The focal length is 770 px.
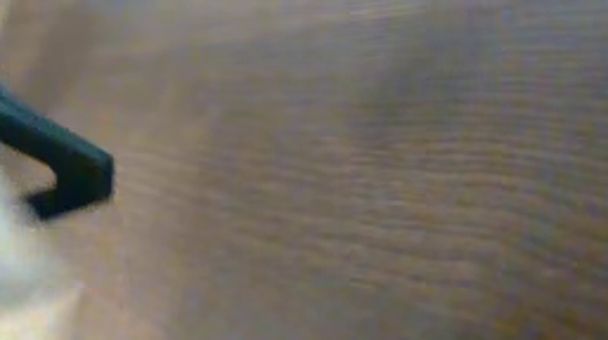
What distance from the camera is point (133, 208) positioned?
1.447ft

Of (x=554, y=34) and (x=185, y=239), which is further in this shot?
(x=185, y=239)

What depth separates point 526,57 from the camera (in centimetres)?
25.8

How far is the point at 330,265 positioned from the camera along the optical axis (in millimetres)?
290

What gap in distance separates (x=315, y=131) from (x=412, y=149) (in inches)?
2.32

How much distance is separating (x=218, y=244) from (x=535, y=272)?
0.549 feet

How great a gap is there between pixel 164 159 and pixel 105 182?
7.83 inches

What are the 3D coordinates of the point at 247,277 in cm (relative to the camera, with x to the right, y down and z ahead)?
(-2.5, 4.6, 32.7)

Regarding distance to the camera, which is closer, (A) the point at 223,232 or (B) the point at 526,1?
(B) the point at 526,1

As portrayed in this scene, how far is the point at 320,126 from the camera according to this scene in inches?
12.96

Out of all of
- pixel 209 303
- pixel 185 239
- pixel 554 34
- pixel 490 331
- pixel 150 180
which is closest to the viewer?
pixel 490 331

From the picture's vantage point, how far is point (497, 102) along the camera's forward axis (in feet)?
0.853

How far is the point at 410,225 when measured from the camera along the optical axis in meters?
0.267

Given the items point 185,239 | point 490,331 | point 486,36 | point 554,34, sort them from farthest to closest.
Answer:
point 185,239
point 486,36
point 554,34
point 490,331

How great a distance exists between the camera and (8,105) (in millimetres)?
235

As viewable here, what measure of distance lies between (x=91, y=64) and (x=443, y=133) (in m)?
0.391

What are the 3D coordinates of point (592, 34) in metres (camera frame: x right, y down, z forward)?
(0.083, -0.039, 0.243)

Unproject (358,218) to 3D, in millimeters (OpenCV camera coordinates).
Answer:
(19, 18, 289)

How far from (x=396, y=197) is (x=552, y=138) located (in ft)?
0.193

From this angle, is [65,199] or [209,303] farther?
[209,303]

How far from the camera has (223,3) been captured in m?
0.446

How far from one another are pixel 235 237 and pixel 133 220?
0.111m

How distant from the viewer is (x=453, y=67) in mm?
282
